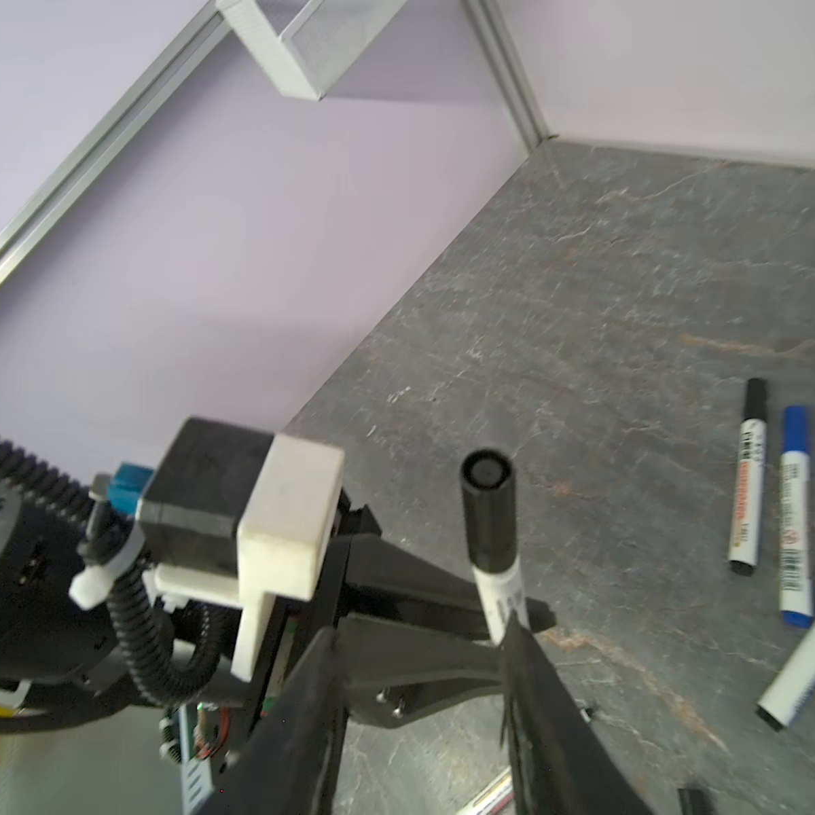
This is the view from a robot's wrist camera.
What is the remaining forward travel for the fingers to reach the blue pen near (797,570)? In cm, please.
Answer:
13.8 cm
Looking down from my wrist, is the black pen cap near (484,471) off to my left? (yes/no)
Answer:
no
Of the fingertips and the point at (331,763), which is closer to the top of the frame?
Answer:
the fingertips
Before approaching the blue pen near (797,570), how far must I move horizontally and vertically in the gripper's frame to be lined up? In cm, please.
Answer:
right 22.9 cm and down 12.8 cm
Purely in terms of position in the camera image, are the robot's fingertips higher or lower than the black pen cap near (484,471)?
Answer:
lower
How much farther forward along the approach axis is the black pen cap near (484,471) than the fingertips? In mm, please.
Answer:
26 mm
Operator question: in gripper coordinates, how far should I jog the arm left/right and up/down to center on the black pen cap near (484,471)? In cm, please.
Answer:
right 1.6 cm and up 2.4 cm
